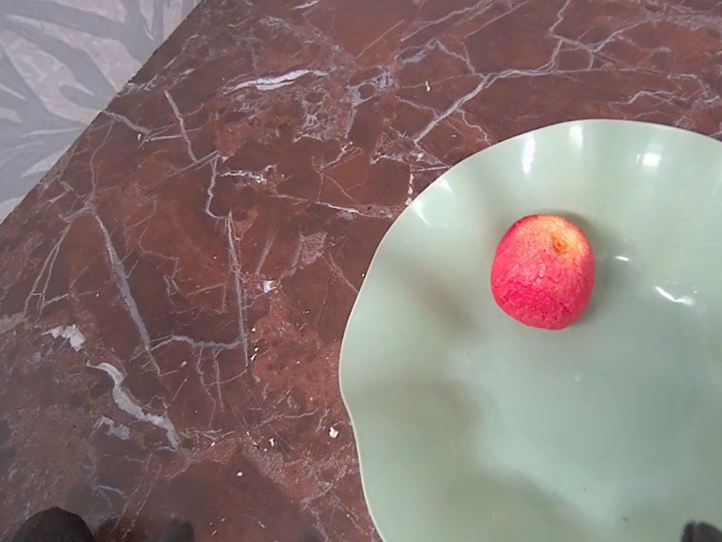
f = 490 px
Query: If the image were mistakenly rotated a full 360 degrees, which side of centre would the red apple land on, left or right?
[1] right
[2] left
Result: 1
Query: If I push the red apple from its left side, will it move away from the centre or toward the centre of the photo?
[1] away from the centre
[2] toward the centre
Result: 1
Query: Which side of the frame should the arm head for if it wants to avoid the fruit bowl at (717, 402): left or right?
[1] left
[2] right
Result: 1
